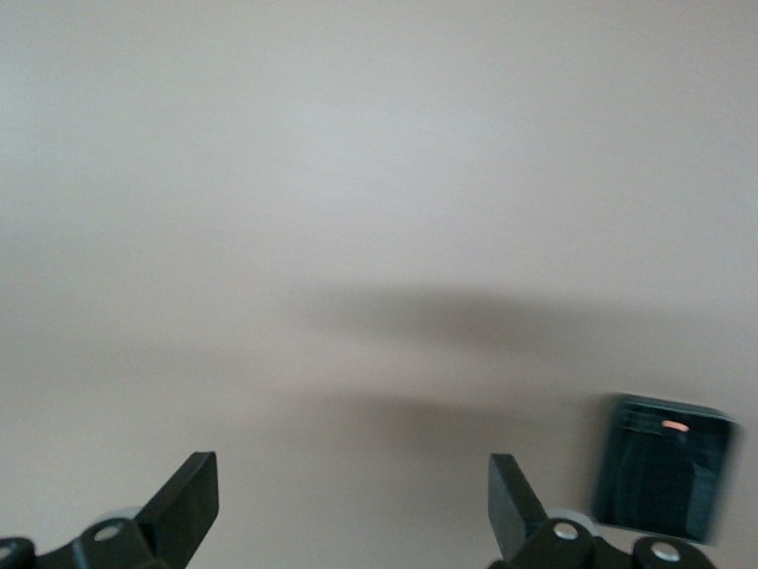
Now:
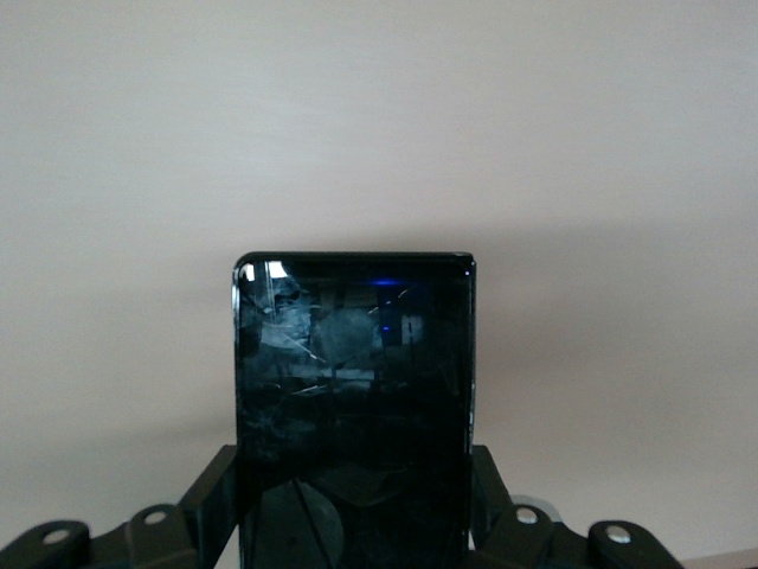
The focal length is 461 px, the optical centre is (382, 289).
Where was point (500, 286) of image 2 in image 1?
[468, 342]
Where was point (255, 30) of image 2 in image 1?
[315, 83]
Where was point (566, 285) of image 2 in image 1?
[530, 359]
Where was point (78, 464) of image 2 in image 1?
[91, 386]
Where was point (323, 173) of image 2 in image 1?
[340, 207]
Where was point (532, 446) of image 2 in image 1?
[466, 497]
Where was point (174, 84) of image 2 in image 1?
[244, 111]
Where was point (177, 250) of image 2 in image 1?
[210, 239]
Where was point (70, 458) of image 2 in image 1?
[86, 380]
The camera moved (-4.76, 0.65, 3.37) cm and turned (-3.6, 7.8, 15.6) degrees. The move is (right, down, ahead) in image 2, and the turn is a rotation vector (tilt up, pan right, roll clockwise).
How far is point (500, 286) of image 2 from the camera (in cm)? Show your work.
Match in image 1: (468, 342)
Lens distortion: small
Without the rotation = (468, 342) rotated by (3.6, -7.8, -15.6) degrees = (412, 296)
Disparity in x = 412 − 500 = -88 px
Pixels from centre = 412 − 382 = 30 px
Depth = (focal length × move right − pixels from centre × move ahead) ÷ disparity = (461 × (-4.76) − 30 × 3.37) ÷ (-88) = (-2194.36 − 101.1) ÷ (-88) = -2295.46 ÷ (-88) = 26.1 cm
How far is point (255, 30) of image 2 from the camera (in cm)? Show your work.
Match in image 1: (315, 83)
Lens distortion: small
Without the rotation = (315, 83) rotated by (3.6, -7.8, -15.6) degrees = (185, 75)
Disparity in x = 185 − 255 = -70 px
Pixels from centre = 185 − 382 = -197 px
Depth = (focal length × move right − pixels from centre × move ahead) ÷ disparity = (461 × (-4.76) − (-197) × 3.37) ÷ (-70) = (-2194.36 − (-663.89)) ÷ (-70) = -1530.47 ÷ (-70) = 21.9 cm
